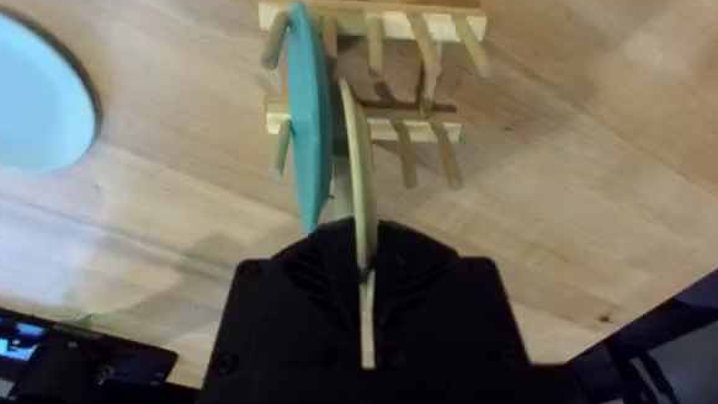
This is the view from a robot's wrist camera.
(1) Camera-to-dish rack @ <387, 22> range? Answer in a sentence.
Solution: The depth at the dish rack @ <387, 22> is 0.247 metres.
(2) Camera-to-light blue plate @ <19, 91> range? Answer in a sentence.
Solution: The depth at the light blue plate @ <19, 91> is 0.280 metres.
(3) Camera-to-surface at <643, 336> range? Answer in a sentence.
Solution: The depth at the surface at <643, 336> is 2.039 metres.
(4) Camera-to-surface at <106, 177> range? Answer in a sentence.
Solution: The depth at the surface at <106, 177> is 0.333 metres.
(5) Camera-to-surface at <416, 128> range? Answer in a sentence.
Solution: The depth at the surface at <416, 128> is 0.288 metres.
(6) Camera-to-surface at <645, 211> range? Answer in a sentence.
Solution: The depth at the surface at <645, 211> is 0.363 metres.
